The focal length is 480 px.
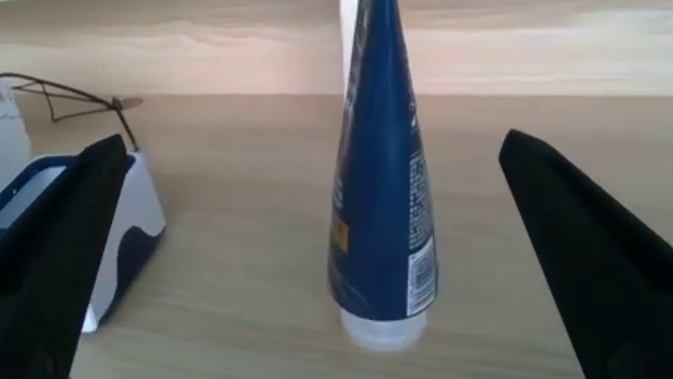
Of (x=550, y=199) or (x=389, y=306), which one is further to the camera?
(x=389, y=306)

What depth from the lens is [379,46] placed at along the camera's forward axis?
162mm

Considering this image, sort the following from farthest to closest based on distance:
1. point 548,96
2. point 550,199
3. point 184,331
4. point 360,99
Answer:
point 548,96 > point 184,331 > point 360,99 > point 550,199

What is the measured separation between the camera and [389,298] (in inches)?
8.81

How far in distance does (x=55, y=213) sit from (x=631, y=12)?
1.802 feet

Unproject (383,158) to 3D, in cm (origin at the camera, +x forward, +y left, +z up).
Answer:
(18.6, -1.7, 1.2)

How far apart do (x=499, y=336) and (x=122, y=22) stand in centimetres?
61.2

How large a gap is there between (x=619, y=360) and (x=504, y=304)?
218 mm

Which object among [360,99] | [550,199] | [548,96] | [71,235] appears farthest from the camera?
[548,96]

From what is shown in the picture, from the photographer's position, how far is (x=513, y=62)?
536 mm

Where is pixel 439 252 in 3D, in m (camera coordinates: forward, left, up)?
(0.339, -0.068, -0.042)

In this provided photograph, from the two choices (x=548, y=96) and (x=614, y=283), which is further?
(x=548, y=96)

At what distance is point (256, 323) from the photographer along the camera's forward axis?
0.292 metres

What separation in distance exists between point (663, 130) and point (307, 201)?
1.062ft

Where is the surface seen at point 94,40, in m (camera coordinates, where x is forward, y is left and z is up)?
(0.664, 0.351, 0.217)

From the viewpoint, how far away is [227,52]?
628 mm

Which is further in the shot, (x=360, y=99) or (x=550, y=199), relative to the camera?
(x=360, y=99)

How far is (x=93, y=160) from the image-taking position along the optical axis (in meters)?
0.101

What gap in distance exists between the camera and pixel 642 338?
0.269 ft

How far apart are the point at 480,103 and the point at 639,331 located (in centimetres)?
48.5

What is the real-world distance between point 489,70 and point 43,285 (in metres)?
0.537

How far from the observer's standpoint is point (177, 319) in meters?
0.298

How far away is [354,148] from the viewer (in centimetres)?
19.0
